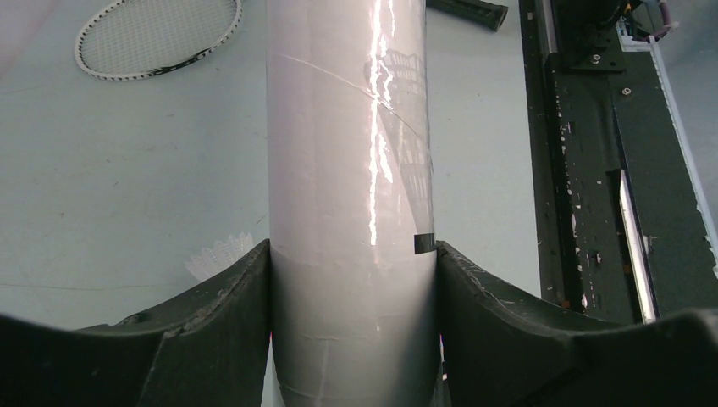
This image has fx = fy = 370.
Measured against the white shuttlecock at pixel x=205, y=264 and the long white tube at pixel x=350, y=161, the gripper tips sit closer to the long white tube.
